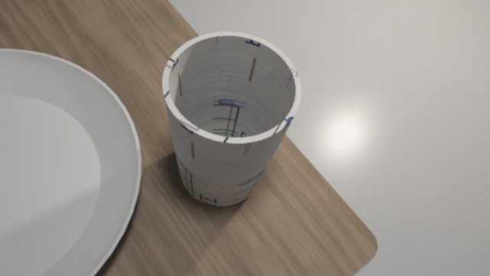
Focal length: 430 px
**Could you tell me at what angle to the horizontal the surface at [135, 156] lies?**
44 deg

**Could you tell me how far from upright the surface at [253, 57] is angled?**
4 deg

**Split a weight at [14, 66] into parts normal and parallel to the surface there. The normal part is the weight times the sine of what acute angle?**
54 deg

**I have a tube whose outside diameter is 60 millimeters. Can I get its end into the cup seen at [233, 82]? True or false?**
True

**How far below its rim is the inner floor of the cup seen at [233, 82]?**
132 millimeters

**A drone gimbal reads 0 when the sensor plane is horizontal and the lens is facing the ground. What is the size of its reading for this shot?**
32 deg

